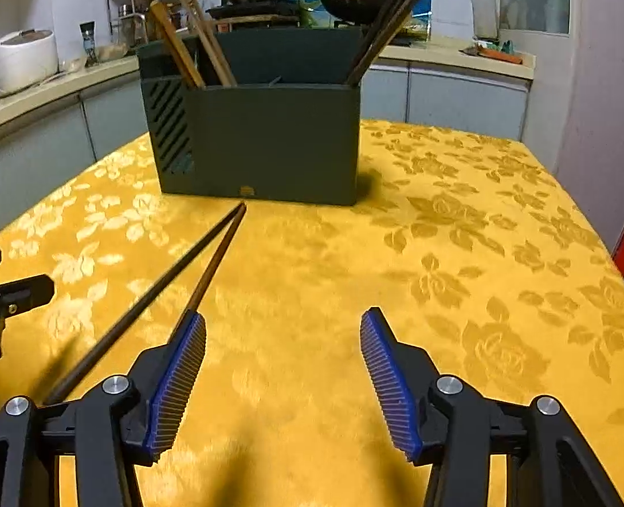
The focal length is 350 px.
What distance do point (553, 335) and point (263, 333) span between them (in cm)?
19.7

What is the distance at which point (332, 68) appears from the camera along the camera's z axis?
293 millimetres

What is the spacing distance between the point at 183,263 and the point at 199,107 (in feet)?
0.475

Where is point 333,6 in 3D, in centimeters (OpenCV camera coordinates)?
(9.3, -84.2, 99.8)

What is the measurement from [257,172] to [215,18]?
1.124 m

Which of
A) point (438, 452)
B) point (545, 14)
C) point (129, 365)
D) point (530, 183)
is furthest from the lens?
point (545, 14)

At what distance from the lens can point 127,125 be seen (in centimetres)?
92.3

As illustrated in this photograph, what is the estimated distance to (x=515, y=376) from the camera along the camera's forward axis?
17.7 centimetres

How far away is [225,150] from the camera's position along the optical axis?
0.314m

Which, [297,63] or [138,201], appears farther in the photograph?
[138,201]

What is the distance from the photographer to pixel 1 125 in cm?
50.2

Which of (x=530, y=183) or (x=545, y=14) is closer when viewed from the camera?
(x=530, y=183)

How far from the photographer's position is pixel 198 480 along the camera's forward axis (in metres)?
0.133

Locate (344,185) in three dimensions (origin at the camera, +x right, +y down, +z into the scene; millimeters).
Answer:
(30, -62, 320)

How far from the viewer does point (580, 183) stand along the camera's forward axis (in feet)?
2.283

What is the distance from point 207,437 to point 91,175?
16.22 inches

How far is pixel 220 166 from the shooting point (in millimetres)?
325

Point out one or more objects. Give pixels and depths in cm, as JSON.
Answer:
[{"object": "chopsticks", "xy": [153, 294], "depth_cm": 23.1}, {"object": "green caddy", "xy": [269, 142], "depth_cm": 30.3}]
